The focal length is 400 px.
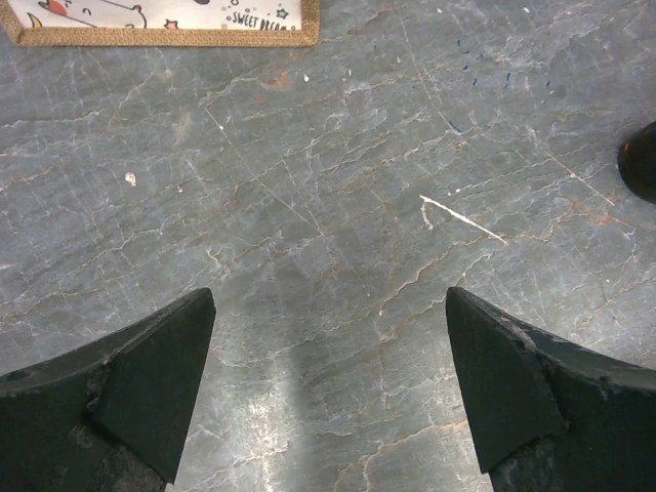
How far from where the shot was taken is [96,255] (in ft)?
0.853

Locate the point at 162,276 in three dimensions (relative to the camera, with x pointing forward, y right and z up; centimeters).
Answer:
(26.0, -11.2, -2.0)

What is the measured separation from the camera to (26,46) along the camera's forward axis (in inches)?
11.31

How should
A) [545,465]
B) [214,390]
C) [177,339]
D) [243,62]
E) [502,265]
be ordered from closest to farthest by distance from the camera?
[545,465]
[177,339]
[214,390]
[502,265]
[243,62]

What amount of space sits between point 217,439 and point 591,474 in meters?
0.222

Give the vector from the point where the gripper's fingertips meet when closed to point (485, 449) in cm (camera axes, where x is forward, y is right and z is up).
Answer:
(-3.9, 4.5, -3.8)

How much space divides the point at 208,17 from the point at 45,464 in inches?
12.23

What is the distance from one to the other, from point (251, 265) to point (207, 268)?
0.029m

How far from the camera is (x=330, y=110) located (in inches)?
11.49

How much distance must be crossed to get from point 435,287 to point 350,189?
0.089 metres

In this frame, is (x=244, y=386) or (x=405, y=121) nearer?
(x=244, y=386)

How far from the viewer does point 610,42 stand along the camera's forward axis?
0.320m

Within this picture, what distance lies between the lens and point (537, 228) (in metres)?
0.283

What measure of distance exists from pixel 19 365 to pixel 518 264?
32.8 centimetres

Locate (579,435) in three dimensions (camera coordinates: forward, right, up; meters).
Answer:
(0.068, 0.042, -0.033)

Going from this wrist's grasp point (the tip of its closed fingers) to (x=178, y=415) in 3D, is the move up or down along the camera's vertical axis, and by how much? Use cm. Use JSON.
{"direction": "down", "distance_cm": 3.1}

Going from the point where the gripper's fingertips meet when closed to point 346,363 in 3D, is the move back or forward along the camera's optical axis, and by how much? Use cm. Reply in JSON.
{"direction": "forward", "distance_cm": 10.6}

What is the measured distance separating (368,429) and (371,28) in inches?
11.42

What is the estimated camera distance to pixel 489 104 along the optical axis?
30.1 centimetres

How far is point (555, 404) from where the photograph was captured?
7.6 cm

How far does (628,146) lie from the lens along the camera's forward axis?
0.293m

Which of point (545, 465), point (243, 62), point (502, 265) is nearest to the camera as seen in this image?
point (545, 465)

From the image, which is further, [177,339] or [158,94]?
[158,94]

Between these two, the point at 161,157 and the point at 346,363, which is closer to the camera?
the point at 346,363

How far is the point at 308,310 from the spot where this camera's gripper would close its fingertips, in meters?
0.115

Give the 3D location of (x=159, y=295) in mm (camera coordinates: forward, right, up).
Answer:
(257, -113, -33)

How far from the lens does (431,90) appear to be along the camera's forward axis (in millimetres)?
300
